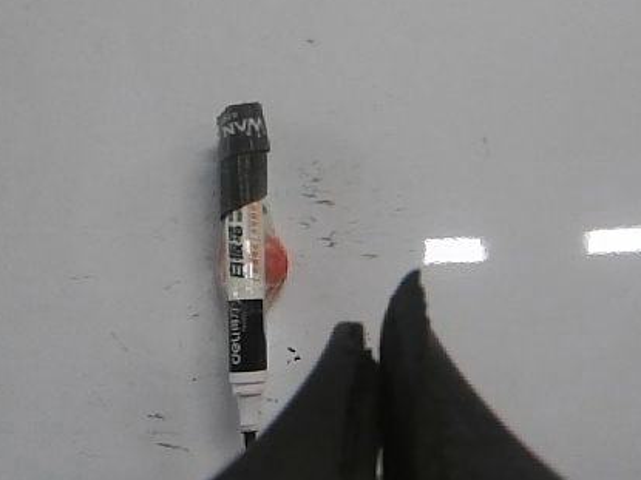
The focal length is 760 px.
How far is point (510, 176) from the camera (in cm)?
33.8
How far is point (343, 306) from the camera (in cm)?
32.5
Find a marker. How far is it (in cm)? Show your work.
Location: (246, 147)
Endpoints: (244, 104), (244, 434)
Apparent span = 434 − 104 = 330 px
Physical span ≈ 13.2 cm
Depth = focal length × physical span / apparent span = 760 × 13.2 / 330 = 30.4 cm
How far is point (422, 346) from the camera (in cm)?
10.8
